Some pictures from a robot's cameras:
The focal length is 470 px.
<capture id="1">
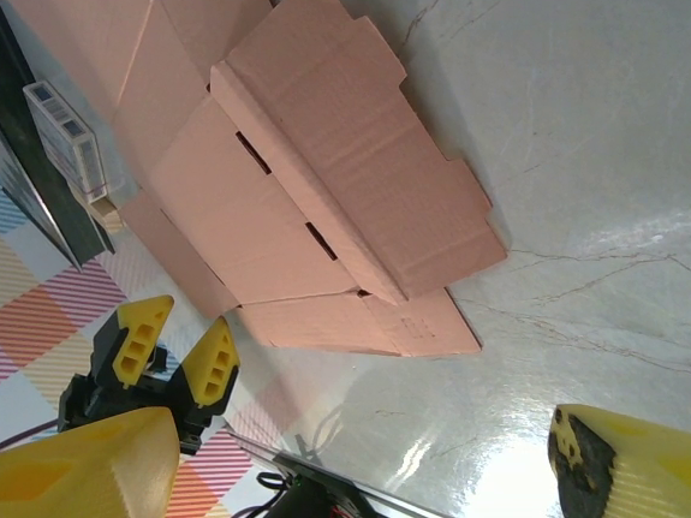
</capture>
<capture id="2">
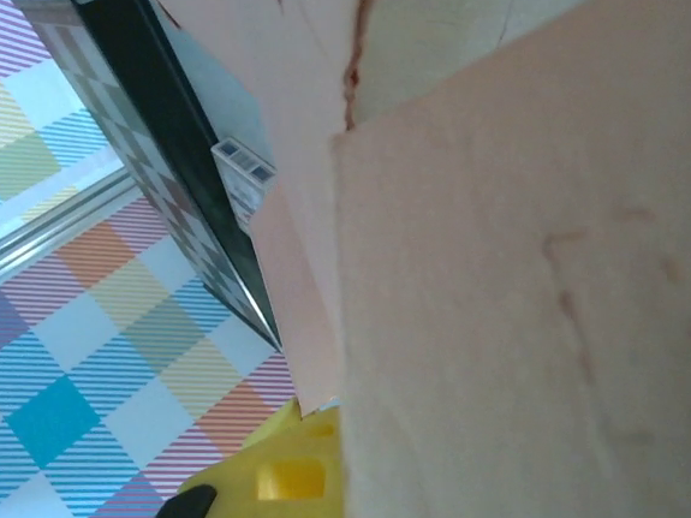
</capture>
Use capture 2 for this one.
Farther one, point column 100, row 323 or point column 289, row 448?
Point column 100, row 323
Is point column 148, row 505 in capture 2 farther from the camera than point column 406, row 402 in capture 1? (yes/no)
Yes
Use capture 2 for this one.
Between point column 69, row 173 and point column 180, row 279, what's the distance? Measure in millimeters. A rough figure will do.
Approx. 224 millimeters
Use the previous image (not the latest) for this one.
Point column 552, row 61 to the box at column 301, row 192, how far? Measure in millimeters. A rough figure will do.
Approx. 89 millimeters
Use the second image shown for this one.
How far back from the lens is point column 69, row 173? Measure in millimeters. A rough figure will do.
Approx. 702 millimeters
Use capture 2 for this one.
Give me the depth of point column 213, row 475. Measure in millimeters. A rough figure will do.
Approx. 66 millimeters
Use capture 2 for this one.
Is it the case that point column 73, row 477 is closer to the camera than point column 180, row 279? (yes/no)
Yes
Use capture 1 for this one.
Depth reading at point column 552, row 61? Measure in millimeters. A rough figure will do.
Approx. 103 millimeters
